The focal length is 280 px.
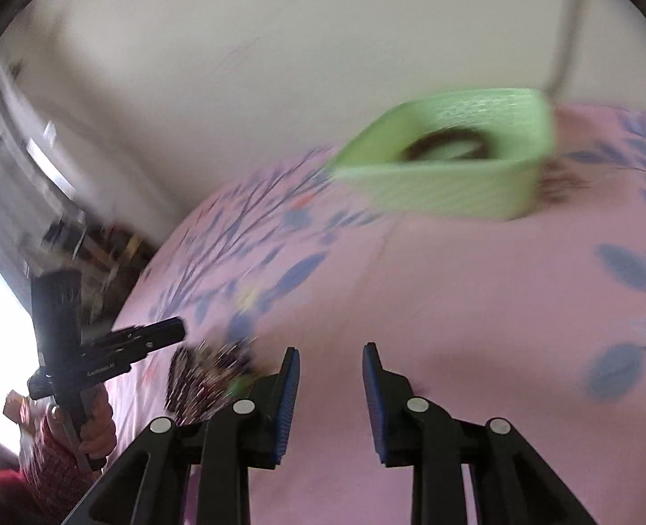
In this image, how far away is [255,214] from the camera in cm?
38.8

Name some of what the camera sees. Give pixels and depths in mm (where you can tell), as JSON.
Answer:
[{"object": "green tray", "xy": [440, 191], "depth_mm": 164}, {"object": "brown bead bracelet", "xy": [442, 140]}]

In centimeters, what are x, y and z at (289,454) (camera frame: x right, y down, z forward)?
(-2.0, 10.7, 12.8)

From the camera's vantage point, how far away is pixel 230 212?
0.474 m

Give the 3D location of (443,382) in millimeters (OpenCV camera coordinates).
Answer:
(57, 56, 113)

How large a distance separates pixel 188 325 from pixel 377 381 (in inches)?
10.54

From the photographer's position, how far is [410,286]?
0.163 m

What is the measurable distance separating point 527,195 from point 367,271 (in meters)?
0.122

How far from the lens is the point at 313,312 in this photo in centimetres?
19.3

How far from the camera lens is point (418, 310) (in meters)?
0.148

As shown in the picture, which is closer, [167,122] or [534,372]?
[534,372]

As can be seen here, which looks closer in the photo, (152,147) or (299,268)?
(299,268)

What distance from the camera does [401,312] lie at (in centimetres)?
15.4

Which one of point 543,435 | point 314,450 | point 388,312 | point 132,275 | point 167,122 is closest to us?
point 543,435

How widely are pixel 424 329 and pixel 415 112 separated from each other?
0.251 metres

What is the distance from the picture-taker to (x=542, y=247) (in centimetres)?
12.5

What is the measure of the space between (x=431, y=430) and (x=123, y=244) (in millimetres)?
958

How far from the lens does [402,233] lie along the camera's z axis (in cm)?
19.7
